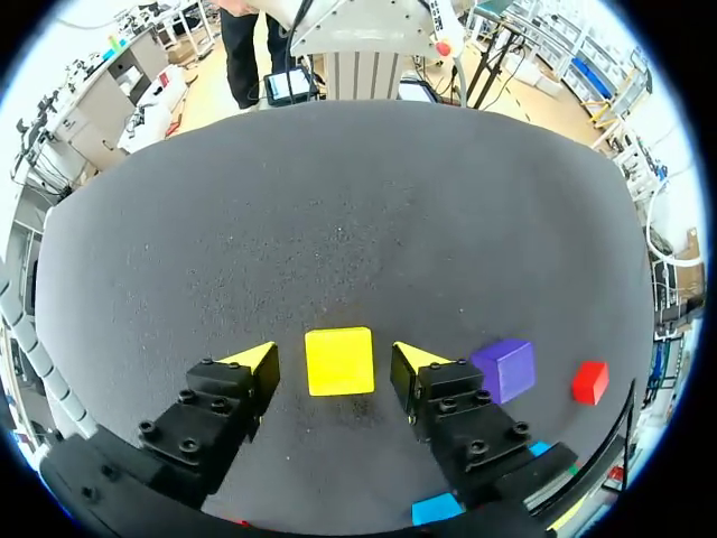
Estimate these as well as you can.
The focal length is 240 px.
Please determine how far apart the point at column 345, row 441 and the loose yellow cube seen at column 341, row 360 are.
Around 6.7cm.
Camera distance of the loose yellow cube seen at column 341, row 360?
Around 9.9cm.
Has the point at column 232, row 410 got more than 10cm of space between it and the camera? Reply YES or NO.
NO.
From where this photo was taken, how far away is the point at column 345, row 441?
Around 11.4cm.
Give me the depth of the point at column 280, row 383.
Around 12.2cm.
